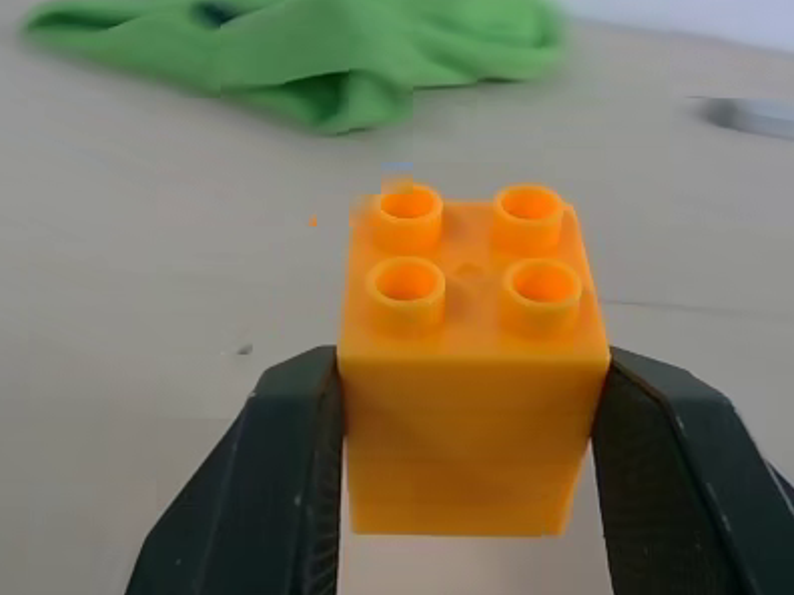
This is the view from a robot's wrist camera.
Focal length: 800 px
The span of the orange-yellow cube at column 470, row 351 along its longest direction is 0.046 m.
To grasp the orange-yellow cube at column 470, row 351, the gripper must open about 0.030 m.
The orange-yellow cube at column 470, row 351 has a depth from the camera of 0.088 m.
